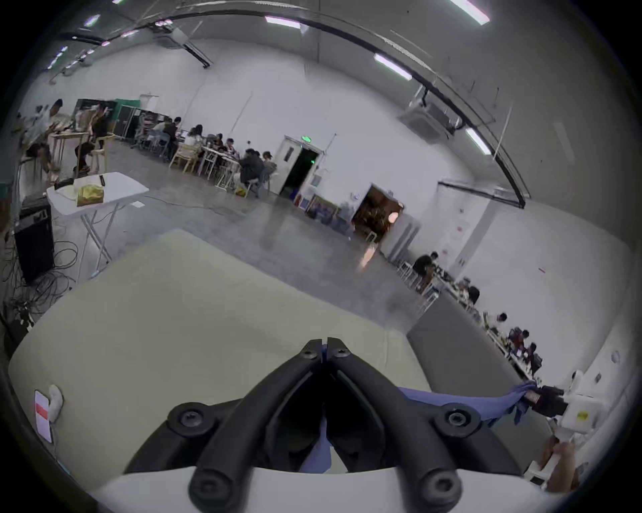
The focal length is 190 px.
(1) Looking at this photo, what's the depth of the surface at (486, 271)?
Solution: The camera is 520 cm from the surface at (486, 271).
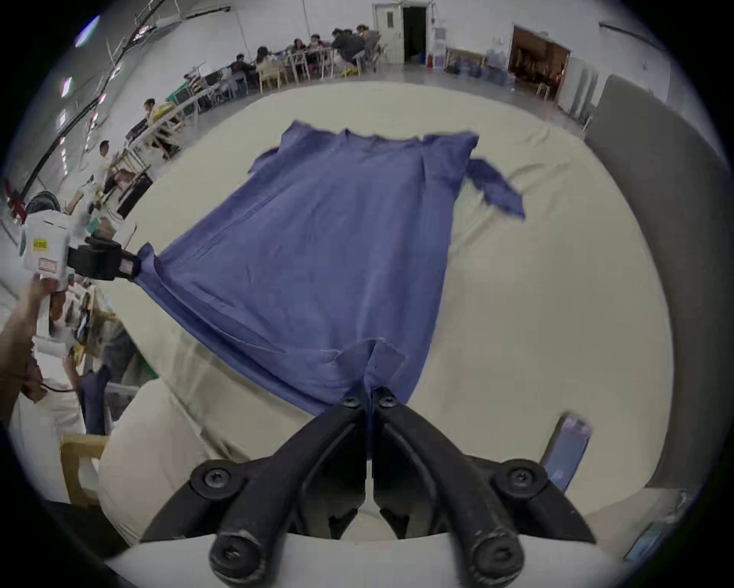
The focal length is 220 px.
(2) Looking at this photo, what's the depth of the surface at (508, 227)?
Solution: The camera is 30 cm from the surface at (508, 227).
